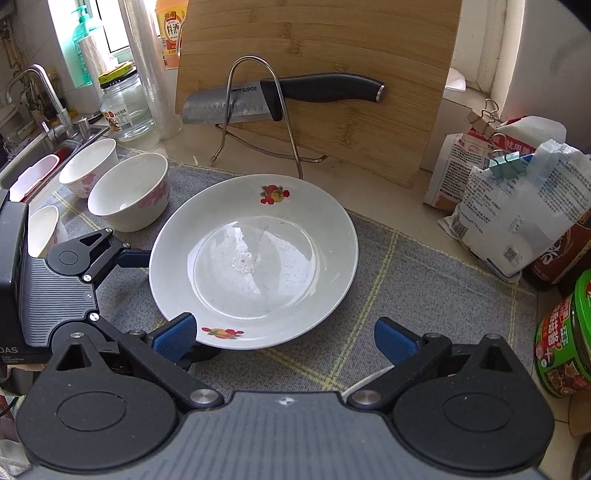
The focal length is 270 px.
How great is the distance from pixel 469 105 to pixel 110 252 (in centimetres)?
39.9

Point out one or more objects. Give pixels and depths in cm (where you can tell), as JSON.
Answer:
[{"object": "worktop", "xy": [399, 196], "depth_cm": 29.4}, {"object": "bamboo cutting board", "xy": [332, 55], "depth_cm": 20.6}, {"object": "grey checked mat", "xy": [406, 281], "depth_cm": 22.8}, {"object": "wire rack", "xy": [259, 111]}, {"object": "sink", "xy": [33, 159]}]

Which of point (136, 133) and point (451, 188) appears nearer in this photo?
point (451, 188)

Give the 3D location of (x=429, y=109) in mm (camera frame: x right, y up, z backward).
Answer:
(118, 119, -183)

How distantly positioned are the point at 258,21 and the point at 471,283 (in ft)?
1.158

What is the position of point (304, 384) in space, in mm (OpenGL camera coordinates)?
(14, -97, -185)

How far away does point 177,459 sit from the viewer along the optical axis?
1.30 inches

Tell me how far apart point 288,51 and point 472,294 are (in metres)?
0.299

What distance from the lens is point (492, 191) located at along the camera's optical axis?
192 mm

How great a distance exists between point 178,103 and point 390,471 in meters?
0.446

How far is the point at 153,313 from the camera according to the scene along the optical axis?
0.227 m

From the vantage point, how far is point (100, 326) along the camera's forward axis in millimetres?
148

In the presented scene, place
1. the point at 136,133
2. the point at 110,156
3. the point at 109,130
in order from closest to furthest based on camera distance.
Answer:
the point at 110,156, the point at 136,133, the point at 109,130

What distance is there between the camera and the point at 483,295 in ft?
0.686

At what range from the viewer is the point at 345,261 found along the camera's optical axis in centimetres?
21.3

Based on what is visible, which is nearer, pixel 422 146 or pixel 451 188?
pixel 422 146

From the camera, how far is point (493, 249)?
0.206 meters

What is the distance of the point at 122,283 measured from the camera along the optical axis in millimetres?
249
